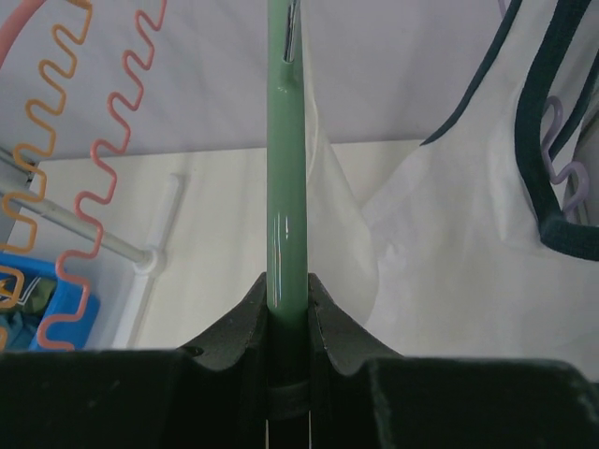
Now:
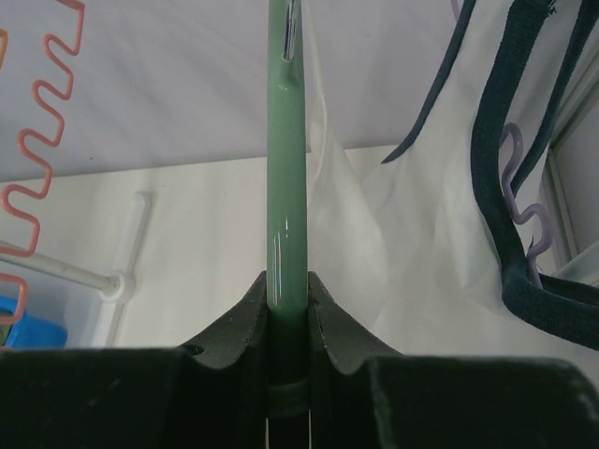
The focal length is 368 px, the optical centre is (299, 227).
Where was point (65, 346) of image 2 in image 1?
[97, 314]
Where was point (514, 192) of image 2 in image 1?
[551, 157]
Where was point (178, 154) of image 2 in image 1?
[212, 140]
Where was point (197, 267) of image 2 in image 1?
[226, 246]
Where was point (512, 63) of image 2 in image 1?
[560, 39]
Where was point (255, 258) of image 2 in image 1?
hidden
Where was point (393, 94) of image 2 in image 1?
[424, 90]
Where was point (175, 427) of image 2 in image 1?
on the gripper
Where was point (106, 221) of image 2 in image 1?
[140, 200]
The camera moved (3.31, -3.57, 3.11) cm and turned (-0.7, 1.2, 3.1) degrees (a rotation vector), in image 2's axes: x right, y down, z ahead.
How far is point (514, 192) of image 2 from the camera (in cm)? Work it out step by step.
Match in image 1: (551, 157)
Lens distortion: small
With the camera's turn undone = (551, 157) rotated by (0.7, -1.2, -3.1) degrees = (536, 140)
Disparity in y = 140 - 192 = -52 px
Pixels from centre = 140 - 227 = -87 px
Depth = (focal length * move down - pixels from centre * move ahead) / disparity = (368 * (-3.57) - (-87) * 3.11) / (-52) = (-1313.76 - (-270.57)) / (-52) = -1043.19 / (-52) = 20.1 cm
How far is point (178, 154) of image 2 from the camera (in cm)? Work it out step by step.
Match in image 1: (212, 140)
Lens distortion: small
With the camera's turn undone = (212, 140) rotated by (0.7, -1.2, -3.1) degrees = (199, 140)
Disparity in x = 199 - 178 = 21 px
Pixels from centre = 199 - 299 = -100 px
Depth = (focal length * move right - pixels from centre * move ahead) / disparity = (368 * 3.31 - (-100) * 3.11) / 21 = (1218.08 - (-311)) / 21 = 1529.08 / 21 = 72.8 cm
